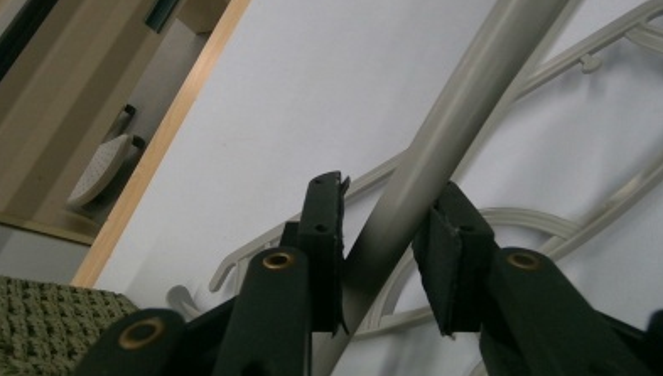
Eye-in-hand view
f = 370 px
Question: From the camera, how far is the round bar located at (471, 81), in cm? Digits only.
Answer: 7.8

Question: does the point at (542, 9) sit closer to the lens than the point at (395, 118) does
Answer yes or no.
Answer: yes

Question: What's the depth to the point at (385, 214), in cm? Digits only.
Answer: 8.9

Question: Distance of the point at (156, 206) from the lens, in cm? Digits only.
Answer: 39.3

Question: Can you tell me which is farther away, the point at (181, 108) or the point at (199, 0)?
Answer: point at (199, 0)

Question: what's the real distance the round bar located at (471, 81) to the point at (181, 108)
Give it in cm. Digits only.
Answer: 48.4

